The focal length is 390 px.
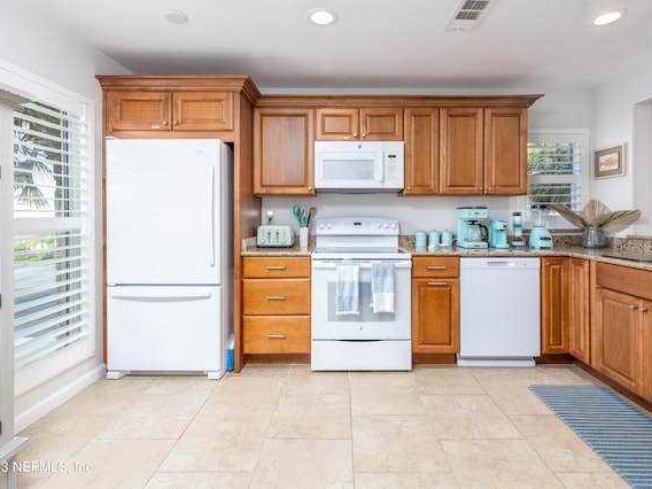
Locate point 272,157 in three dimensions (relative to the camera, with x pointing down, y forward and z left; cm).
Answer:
(-74, 331, 45)

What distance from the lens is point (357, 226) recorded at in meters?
3.49

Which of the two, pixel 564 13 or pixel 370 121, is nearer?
pixel 564 13

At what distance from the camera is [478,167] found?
130 inches

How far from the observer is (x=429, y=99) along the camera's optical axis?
10.6ft

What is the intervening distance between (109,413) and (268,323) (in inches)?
45.5

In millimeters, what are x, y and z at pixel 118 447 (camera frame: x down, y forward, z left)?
(1036, 2003, 1058)

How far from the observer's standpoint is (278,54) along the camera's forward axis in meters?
2.93

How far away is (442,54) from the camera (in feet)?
9.48

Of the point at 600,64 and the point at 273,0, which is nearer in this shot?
the point at 273,0

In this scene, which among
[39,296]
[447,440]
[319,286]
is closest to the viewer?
[447,440]

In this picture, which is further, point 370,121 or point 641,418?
point 370,121

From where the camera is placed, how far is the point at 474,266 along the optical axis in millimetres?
3001

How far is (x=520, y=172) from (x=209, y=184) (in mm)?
2555

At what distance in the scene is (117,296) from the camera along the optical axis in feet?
9.26

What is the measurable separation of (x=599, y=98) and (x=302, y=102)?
2742 millimetres

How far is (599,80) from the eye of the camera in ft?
11.2

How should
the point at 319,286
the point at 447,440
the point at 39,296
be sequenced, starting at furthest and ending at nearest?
the point at 319,286 > the point at 39,296 > the point at 447,440

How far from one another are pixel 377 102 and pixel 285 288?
1.73 m

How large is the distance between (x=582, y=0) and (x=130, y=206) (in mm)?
3124

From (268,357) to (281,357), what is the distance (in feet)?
0.36

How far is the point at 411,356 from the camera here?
9.88 feet

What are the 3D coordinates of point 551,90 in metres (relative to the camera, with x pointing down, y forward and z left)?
(-1.46, 3.61, -2.13)
